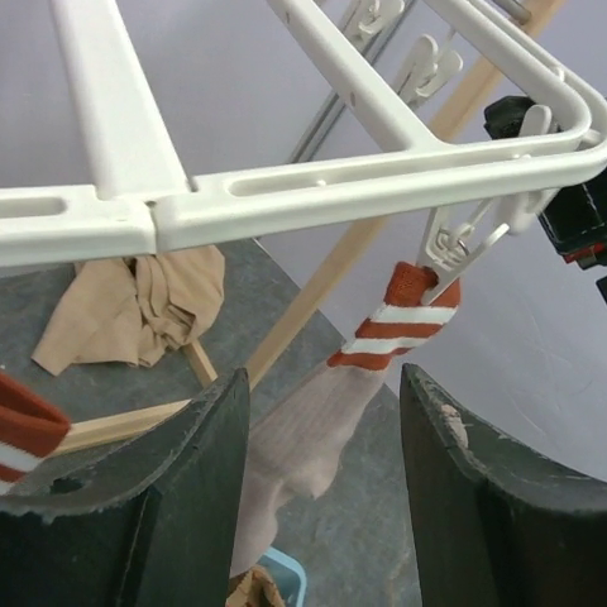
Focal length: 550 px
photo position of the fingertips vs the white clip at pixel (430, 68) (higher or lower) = lower
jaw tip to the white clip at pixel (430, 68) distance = 21.9 cm
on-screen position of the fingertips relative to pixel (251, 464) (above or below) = above
